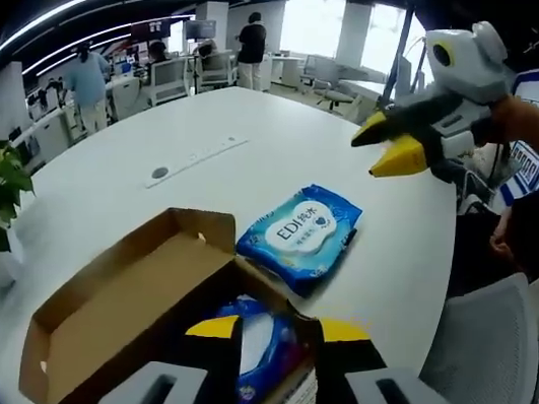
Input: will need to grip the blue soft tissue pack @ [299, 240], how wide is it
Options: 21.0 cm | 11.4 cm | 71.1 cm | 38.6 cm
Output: 11.4 cm
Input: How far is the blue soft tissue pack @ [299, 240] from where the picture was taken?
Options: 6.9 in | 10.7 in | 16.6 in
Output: 10.7 in
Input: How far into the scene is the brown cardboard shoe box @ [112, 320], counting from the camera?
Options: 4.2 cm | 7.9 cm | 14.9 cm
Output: 14.9 cm
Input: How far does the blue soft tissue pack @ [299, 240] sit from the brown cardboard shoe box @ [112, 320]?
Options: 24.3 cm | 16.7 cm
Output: 24.3 cm
